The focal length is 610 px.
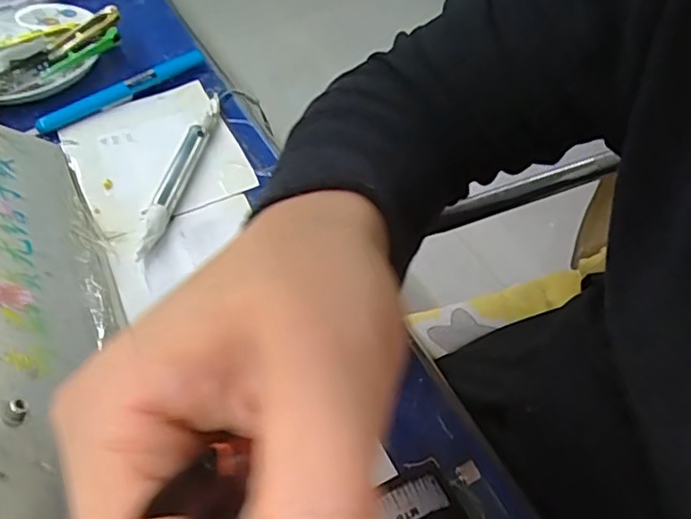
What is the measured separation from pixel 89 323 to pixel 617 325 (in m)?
0.266

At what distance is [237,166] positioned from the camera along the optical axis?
1.392 ft

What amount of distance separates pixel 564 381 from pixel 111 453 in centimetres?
38.5

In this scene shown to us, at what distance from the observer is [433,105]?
11.45 inches

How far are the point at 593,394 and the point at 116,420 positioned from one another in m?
0.371

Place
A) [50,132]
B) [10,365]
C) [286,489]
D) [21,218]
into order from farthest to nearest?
1. [50,132]
2. [21,218]
3. [10,365]
4. [286,489]

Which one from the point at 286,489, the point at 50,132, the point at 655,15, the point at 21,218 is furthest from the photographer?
the point at 50,132

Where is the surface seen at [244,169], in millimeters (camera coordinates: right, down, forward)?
(-70, -63, 423)

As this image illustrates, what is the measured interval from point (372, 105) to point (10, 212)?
215mm

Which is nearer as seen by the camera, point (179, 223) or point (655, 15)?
point (655, 15)

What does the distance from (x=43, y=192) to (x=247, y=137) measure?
0.146 metres

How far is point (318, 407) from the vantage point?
0.346 feet

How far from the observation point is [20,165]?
38.0 centimetres

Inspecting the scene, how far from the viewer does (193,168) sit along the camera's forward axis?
414 millimetres

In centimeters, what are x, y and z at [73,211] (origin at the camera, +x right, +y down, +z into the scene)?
(-16.9, -3.0, 37.8)

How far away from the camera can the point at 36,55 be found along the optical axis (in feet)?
1.600

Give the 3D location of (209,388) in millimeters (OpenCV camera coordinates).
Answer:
(-27, 25, 119)

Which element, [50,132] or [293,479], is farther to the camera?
[50,132]

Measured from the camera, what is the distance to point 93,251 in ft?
1.189

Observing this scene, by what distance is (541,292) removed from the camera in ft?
2.229

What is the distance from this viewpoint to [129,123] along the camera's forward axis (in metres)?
0.455

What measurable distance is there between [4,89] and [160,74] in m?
0.117

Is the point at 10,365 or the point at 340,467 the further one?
the point at 10,365
